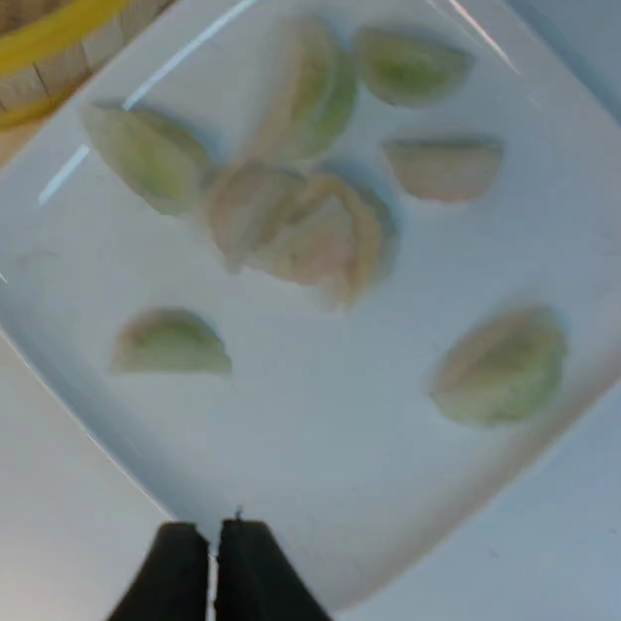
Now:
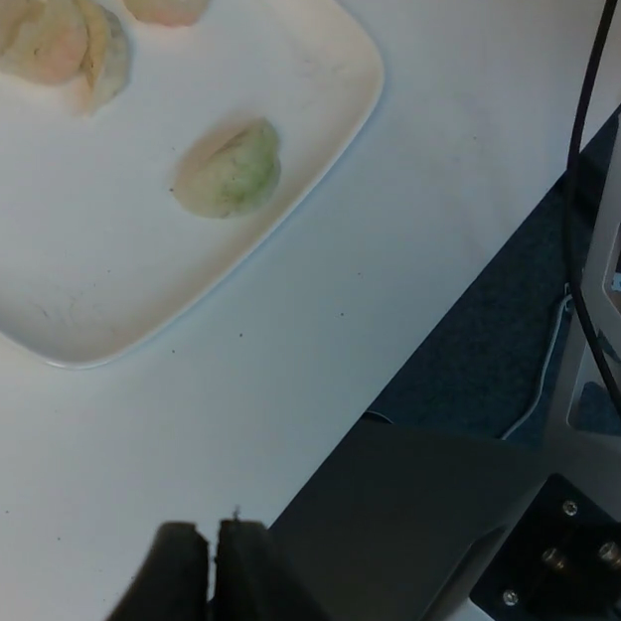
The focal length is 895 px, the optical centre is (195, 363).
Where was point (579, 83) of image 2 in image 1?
out of view
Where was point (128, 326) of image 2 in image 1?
[379, 561]
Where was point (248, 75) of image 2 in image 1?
[535, 252]
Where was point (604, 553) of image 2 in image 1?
out of view
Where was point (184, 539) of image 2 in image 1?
on the gripper
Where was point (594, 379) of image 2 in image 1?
out of view
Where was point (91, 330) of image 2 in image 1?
[339, 565]
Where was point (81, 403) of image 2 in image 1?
out of view
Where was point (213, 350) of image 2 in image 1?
[470, 586]
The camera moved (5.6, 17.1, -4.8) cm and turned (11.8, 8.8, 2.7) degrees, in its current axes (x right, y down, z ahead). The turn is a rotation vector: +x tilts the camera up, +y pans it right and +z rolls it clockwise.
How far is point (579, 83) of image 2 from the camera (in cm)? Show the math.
In image 1: out of view, so can't triangulate
Depth by eye ≈ 48.3 cm
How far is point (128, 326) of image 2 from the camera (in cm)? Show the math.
In image 1: (379, 561)
Lens distortion: small
Without the rotation = (379, 561) rotated by (-11.8, -8.8, -2.7) degrees = (260, 754)
Shift in y = 754 - 326 = 428 px
Pixels from centre = 754 - 363 = 391 px
Depth = (focal length * move down - pixels from centre * move ahead) / shift = (895 * 17.1 - 391 * (-4.8)) / 428 = (15304.5 - (-1876.8)) / 428 = 17181.3 / 428 = 40.1 cm
